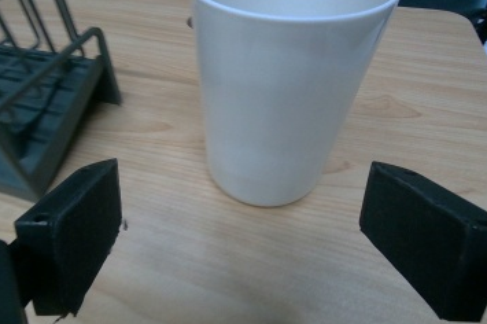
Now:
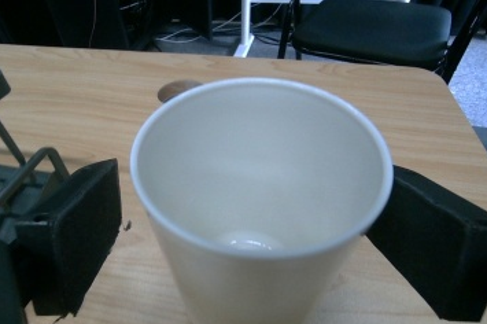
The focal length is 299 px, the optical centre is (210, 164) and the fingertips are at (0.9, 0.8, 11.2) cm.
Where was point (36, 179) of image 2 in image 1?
[84, 57]
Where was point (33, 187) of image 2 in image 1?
[81, 67]
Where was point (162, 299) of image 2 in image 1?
[188, 169]
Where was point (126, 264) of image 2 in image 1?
[157, 143]
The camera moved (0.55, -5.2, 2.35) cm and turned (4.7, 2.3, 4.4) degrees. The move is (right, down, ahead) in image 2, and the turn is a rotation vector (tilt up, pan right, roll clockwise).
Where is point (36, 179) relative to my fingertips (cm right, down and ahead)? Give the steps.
In image 1: (84, 57)
Lens distortion: small
Without the rotation = (84, 57) rotated by (-4.7, -2.3, -4.4) degrees = (66, 93)
Parallax in y = 93 - 179 = -86 px
Pixels from centre = 93 - 164 = -71 px
Depth = (focal length × move down - pixels from centre × move ahead) / parallax = (299 × (-5.2) - (-71) × 2.35) / (-86) = (-1554.8 - (-166.85)) / (-86) = -1387.95 / (-86) = 16.1 cm
Right of the camera = (x - centre x) × depth / focal length = (36 - 210) × 16.1 / 299 = -9.4 cm
Down from the camera = (y - centre y) × depth / focal length = (179 - 164) × 16.1 / 299 = 0.8 cm
From the fingertips = (right, down, depth) - fingertips = (-9.4, 0.8, 16.1) - (0.9, 0.8, 11.2) = (-10.3, 0.0, 4.9) cm
Is that point where the fingertips would close? no
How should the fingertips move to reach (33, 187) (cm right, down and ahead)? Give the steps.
In image 1: (81, 67)
Lens distortion: small
Without the rotation = (81, 67) rotated by (-4.7, -2.3, -4.4) degrees = (63, 102)
Parallax in y = 102 - 187 = -85 px
Pixels from centre = 102 - 164 = -62 px
Depth = (focal length × move down - pixels from centre × move ahead) / parallax = (299 × (-5.2) - (-62) × 2.35) / (-85) = (-1554.8 - (-145.7)) / (-85) = -1409.1 / (-85) = 16.6 cm
Right of the camera = (x - centre x) × depth / focal length = (33 - 210) × 16.6 / 299 = -9.8 cm
Down from the camera = (y - centre y) × depth / focal length = (187 - 164) × 16.6 / 299 = 1.3 cm
From the fingertips = (right, down, depth) - fingertips = (-9.8, 1.3, 16.6) - (0.9, 0.8, 11.2) = (-10.7, 0.5, 5.4) cm
Is that point where the fingertips would close? no
